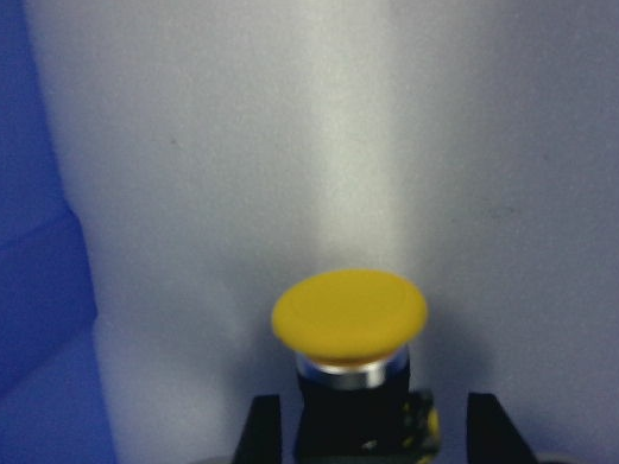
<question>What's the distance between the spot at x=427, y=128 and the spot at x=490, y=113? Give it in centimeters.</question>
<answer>Approx. 1.7 centimeters</answer>
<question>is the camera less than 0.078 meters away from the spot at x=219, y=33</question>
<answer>No</answer>
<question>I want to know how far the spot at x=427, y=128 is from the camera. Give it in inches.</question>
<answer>Approx. 5.9 inches</answer>
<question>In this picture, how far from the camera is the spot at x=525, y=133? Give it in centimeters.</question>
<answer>Approx. 14.7 centimeters</answer>
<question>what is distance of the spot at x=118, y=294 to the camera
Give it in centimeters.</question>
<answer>Approx. 16.9 centimeters</answer>
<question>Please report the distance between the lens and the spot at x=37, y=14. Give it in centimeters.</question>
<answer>Approx. 14.9 centimeters</answer>
